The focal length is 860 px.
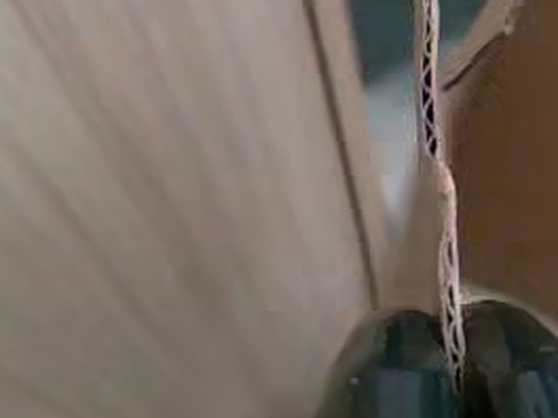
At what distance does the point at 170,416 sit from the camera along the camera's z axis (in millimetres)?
524

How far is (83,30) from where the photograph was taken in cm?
31.5

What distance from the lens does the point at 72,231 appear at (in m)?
0.376

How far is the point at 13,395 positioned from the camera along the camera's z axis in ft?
1.405

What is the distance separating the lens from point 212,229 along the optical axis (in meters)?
0.429

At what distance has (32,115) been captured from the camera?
32.7 cm

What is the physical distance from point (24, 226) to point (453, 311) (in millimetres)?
296

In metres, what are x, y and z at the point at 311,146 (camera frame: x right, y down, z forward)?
(0.017, -0.030, 0.429)

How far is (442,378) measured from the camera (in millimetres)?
71

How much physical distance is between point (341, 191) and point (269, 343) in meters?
0.121

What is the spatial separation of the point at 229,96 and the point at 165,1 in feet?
0.196

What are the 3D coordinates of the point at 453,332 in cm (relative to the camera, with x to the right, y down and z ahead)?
(1.8, 1.2, 8.4)

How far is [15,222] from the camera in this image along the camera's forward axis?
356 mm

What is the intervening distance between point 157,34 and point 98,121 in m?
0.041

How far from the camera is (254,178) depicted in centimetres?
42.1

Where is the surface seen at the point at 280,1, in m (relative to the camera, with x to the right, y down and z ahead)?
(0.002, -0.084, 0.358)
